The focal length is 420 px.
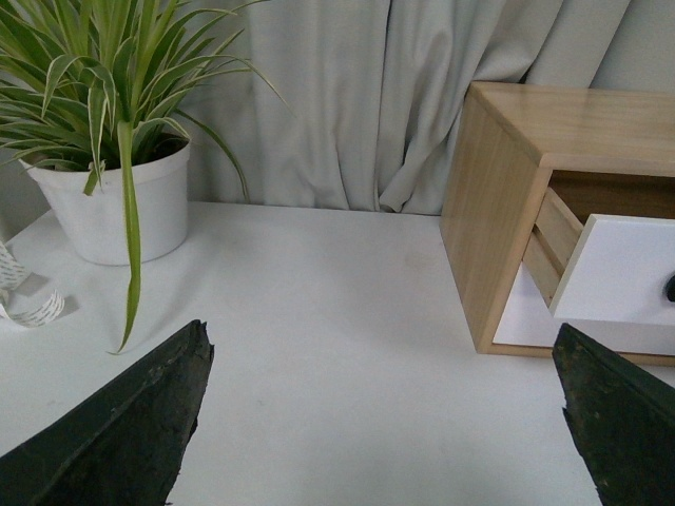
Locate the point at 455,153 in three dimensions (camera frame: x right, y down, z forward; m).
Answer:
(0.160, -0.144, 0.572)

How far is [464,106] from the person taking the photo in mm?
530

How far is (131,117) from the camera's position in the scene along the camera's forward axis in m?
0.425

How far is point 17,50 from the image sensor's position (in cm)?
36.2

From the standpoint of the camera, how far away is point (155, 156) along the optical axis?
50.4 cm

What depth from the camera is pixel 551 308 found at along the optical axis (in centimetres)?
29.8

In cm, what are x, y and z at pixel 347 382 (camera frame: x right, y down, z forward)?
(0.9, 11.4, 38.7)

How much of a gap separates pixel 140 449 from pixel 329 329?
376mm

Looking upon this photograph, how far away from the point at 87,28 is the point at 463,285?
0.477 m

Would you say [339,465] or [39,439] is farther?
[339,465]

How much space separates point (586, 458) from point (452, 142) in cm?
53.4

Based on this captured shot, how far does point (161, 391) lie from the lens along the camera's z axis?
0.077 metres

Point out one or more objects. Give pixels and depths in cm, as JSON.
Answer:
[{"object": "potted plant", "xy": [105, 199], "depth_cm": 43.9}]

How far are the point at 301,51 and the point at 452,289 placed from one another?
1.159ft

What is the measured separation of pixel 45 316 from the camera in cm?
42.4

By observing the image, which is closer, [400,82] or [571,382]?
[571,382]

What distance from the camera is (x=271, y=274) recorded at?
519mm

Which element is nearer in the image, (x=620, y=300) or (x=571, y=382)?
(x=571, y=382)
